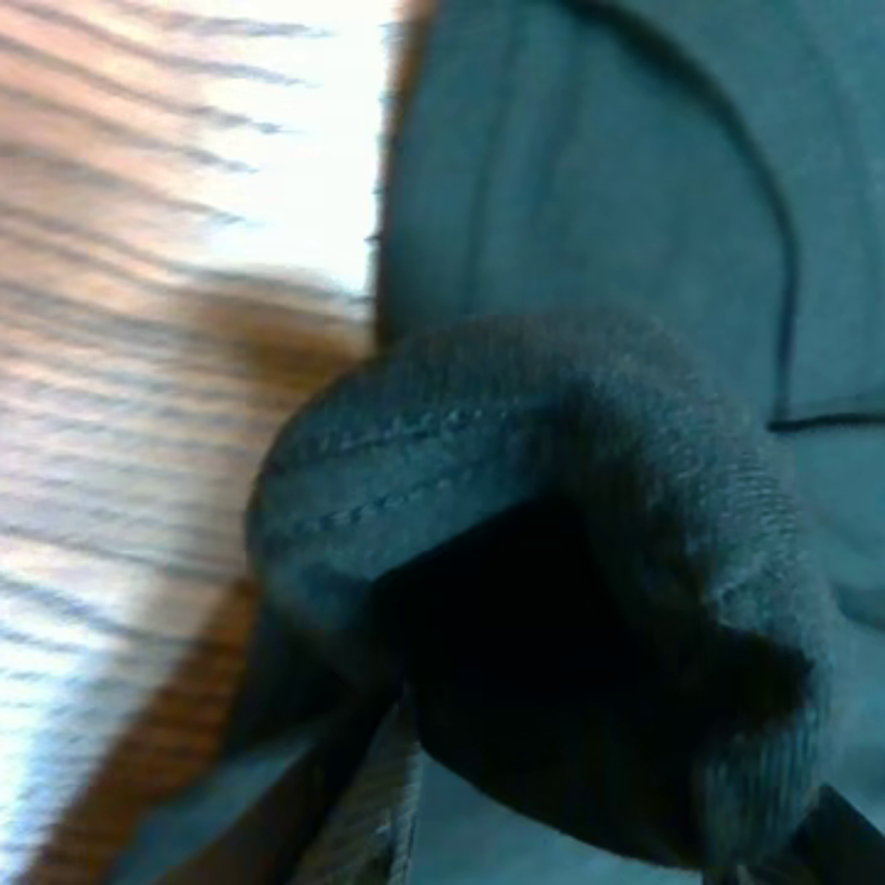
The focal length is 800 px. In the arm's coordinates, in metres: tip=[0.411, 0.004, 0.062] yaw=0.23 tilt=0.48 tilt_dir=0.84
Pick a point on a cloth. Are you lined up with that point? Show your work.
Cloth: pixel (846, 480)
Where the gripper would land: (418, 552)
Error right in the picture ≈ 0.096 m
Error up in the picture ≈ 0.009 m
Picture right, in the arm's axes = (cos(yaw), sin(yaw)) = (cos(0.23), sin(0.23)) = (0.974, 0.228)
Picture up, in the arm's axes = (-sin(yaw), cos(yaw)) = (-0.228, 0.974)
Move = error right × picture right + error up × picture up = 0.096 × (0.974, 0.228) + 0.009 × (-0.228, 0.974) = (0.091, 0.031) m
Target = tip + move = (0.411, 0.004) + (0.091, 0.031) = (0.502, 0.035) m
Distance to move = √(0.091² + 0.031²) = 0.096 m
Lined up (within 0.02 m)? 0.096 ≥ 0.02, so no
